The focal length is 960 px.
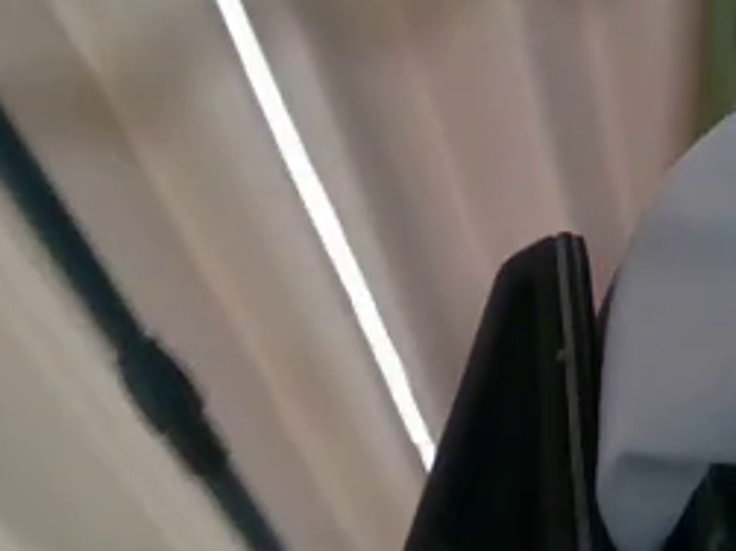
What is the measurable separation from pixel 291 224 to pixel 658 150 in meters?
0.340

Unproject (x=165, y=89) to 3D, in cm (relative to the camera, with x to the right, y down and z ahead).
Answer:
(-14.6, -13.9, 75.3)

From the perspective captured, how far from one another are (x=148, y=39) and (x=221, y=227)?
18.8cm

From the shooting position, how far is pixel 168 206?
2.755 feet

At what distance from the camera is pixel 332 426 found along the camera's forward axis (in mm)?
1025

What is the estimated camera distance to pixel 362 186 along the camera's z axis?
77.7 cm

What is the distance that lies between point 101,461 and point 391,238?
16.16 inches

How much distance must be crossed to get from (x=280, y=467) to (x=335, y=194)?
1.256 feet

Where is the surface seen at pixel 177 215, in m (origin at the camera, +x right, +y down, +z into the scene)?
(-0.156, -0.050, 0.847)

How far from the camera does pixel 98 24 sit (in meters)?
0.717

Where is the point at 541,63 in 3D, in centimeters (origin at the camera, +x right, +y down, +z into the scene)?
(13.9, -16.9, 74.9)

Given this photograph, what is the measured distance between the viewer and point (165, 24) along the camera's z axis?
0.712 m

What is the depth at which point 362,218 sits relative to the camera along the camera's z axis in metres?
0.802

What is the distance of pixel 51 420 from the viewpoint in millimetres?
954

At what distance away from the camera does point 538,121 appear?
2.574 feet

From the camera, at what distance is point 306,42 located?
0.690m

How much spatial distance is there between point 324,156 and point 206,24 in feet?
0.420
